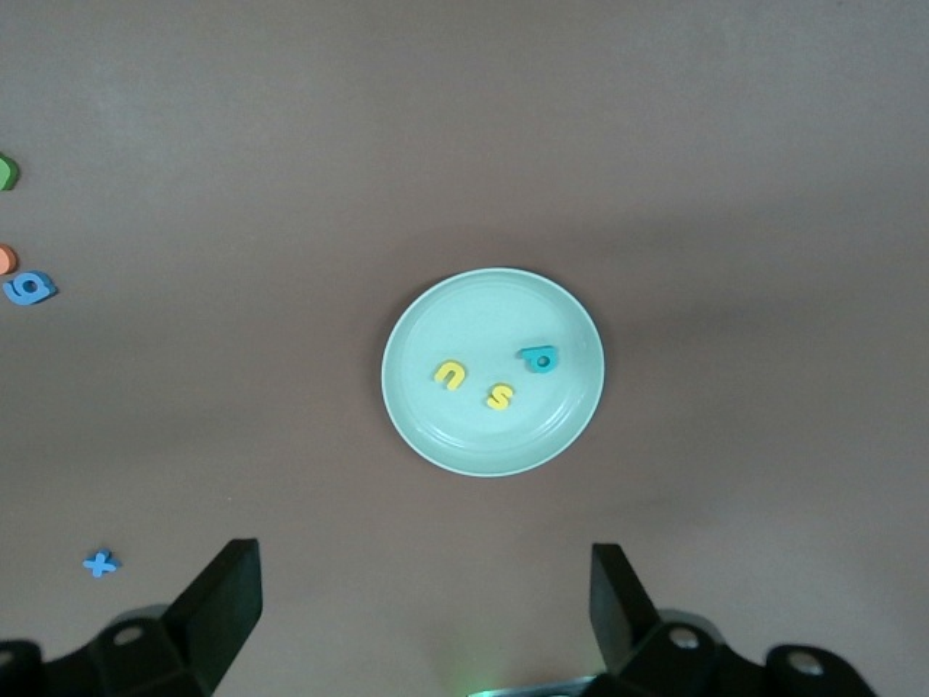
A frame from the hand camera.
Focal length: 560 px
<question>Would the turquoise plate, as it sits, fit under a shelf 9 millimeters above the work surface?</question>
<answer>nope</answer>
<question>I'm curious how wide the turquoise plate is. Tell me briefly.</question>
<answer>Probably around 196 millimeters.</answer>
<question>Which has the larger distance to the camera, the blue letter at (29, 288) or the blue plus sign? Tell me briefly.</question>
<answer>My answer is the blue plus sign.</answer>
